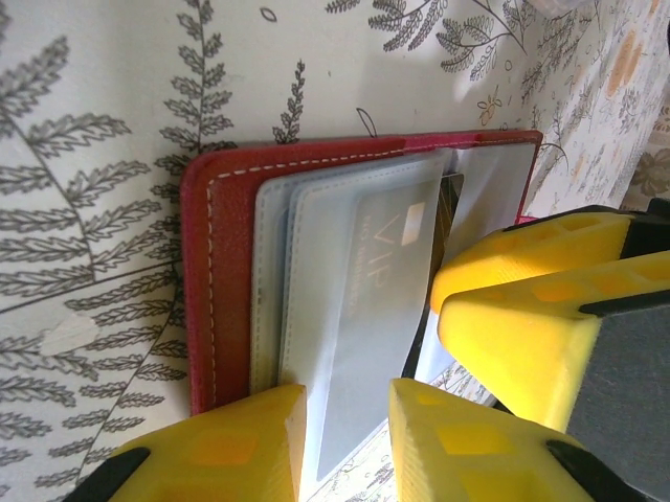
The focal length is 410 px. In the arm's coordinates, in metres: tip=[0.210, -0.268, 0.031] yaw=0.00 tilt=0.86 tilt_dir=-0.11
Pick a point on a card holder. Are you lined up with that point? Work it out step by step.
Card holder: at (363, 224)
Going straight down, the gripper lands at: (312, 377)
Gap right in the picture: about 0.019 m
Gap up in the picture: about 0.035 m
Picture right, in the arm's axes = (cos(yaw), sin(yaw)) = (cos(0.00), sin(0.00)) = (1.000, 0.000)
Picture up, in the arm's axes = (-sin(yaw), cos(yaw)) = (0.000, 1.000)
Move = gap right * picture right + gap up * picture up = 0.019 * (1.000, 0.000) + 0.035 * (0.000, 1.000) = (0.019, 0.035) m
New position = tip + move = (0.210, -0.268) + (0.019, 0.035) = (0.229, -0.233) m
Distance to move = sqrt(0.019^2 + 0.035^2) = 0.040 m
Lined up (within 0.02 m)? 0.040 >= 0.02, so no
